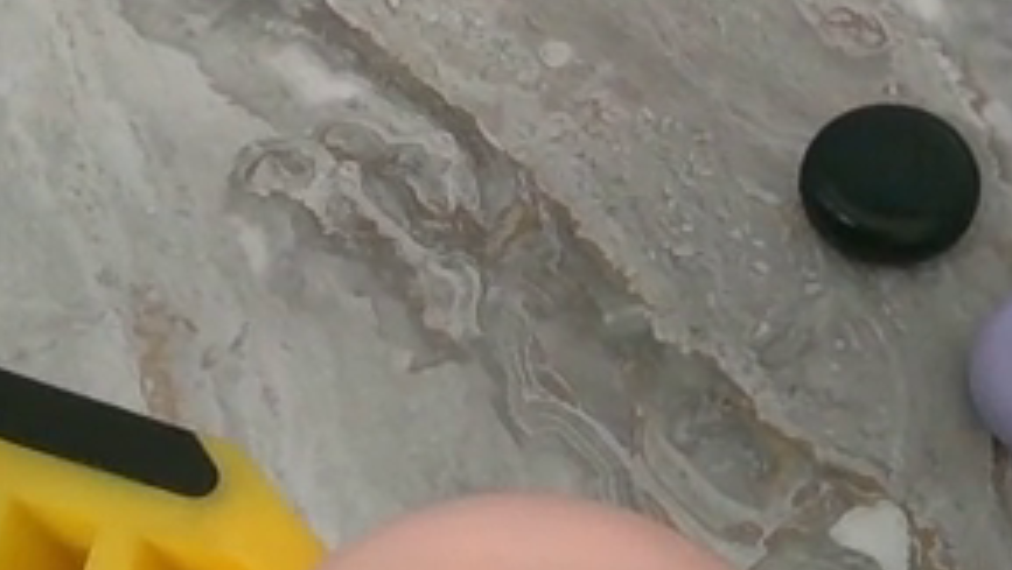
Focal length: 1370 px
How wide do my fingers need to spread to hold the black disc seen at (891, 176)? Around 4.8 centimetres across.
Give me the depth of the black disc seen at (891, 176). The black disc seen at (891, 176) sits about 38.1 centimetres away.
